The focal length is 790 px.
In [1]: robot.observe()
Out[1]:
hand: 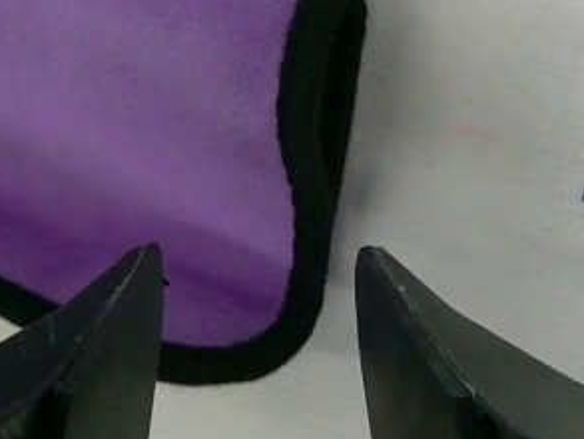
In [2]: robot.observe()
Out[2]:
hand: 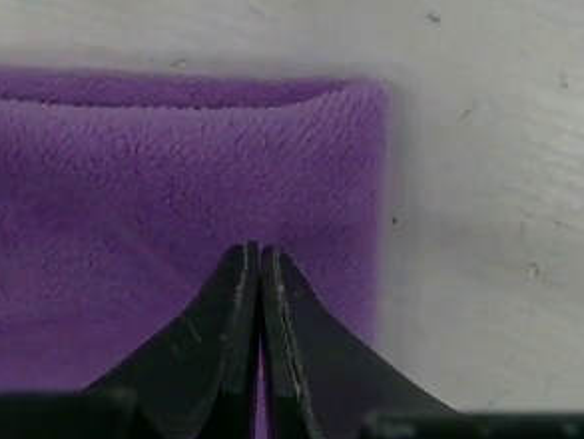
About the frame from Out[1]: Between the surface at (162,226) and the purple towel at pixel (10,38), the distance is 6.7 centimetres.
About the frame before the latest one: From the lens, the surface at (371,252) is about 14.3 centimetres away.
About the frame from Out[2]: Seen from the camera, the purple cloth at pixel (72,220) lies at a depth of 18.1 centimetres.
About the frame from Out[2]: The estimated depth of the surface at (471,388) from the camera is 20.5 centimetres.
